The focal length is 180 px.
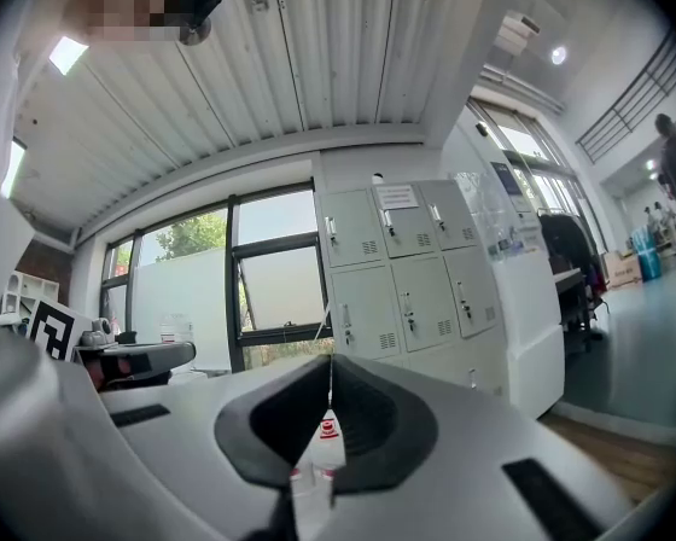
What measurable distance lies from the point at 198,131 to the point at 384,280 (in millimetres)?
2066

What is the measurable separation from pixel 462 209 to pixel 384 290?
69.8 cm

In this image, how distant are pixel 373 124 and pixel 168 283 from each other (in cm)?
285.0

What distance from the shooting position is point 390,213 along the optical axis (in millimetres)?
928

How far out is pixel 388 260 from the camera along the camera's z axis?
0.871 meters

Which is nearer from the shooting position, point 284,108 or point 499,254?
point 499,254

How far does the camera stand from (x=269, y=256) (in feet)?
5.649

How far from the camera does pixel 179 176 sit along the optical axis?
1.437 m

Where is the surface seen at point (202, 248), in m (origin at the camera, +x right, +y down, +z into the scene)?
(-1.503, -0.242, 1.722)

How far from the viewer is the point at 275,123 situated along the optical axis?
1376mm

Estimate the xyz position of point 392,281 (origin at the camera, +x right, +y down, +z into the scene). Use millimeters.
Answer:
(260, 55, 846)

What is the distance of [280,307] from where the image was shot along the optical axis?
1.670 meters

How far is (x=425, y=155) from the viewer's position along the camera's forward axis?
1588 mm

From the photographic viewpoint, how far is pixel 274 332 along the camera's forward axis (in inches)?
58.70

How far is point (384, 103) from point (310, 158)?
90.4 centimetres

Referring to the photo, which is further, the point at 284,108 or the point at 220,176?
the point at 220,176

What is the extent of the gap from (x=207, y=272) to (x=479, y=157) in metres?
3.303

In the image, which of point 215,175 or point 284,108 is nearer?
point 284,108

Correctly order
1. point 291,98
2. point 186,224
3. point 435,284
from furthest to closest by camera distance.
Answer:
1. point 186,224
2. point 291,98
3. point 435,284

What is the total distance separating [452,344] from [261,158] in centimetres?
208.4

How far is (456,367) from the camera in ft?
2.446

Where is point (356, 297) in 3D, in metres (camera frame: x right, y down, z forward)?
(0.086, 0.125, 0.833)

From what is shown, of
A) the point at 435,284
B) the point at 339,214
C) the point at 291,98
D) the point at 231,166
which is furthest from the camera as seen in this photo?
the point at 231,166
